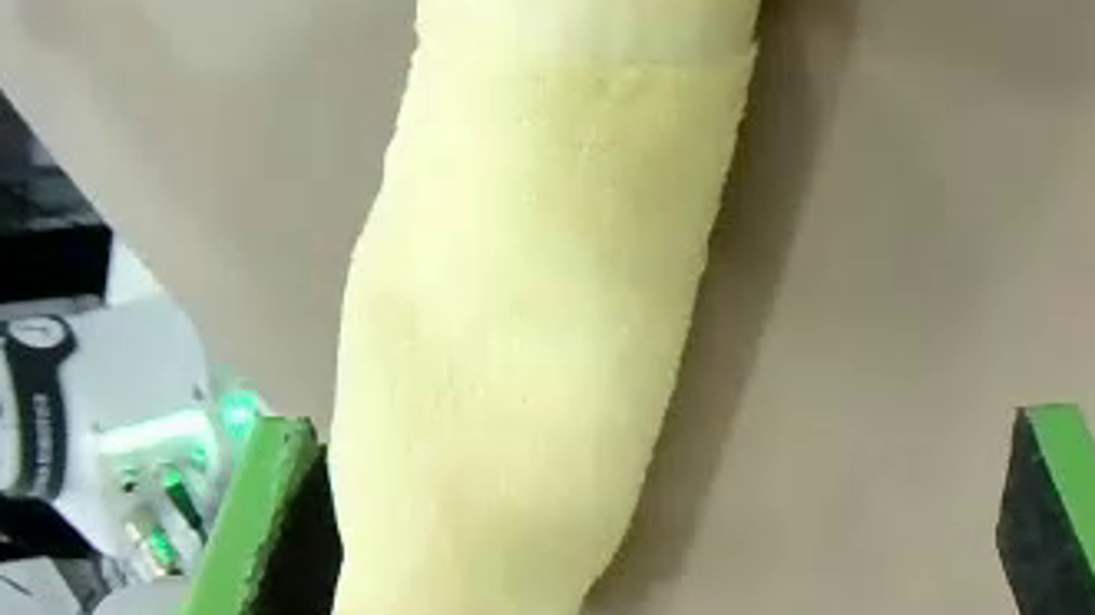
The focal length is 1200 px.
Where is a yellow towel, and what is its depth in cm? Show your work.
Position in the image: (530, 249)
Endpoints: (362, 239), (689, 320)
Size in pixels = √((689 - 362)² + (320 - 239)²) = 337 px
True size ≈ 8.3 cm
Depth = focal length · true size / size in pixels = 1200 · 8.3 / 337 = 29.6 cm
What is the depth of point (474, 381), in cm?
27.8
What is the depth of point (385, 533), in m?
0.288
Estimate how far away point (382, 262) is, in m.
0.283
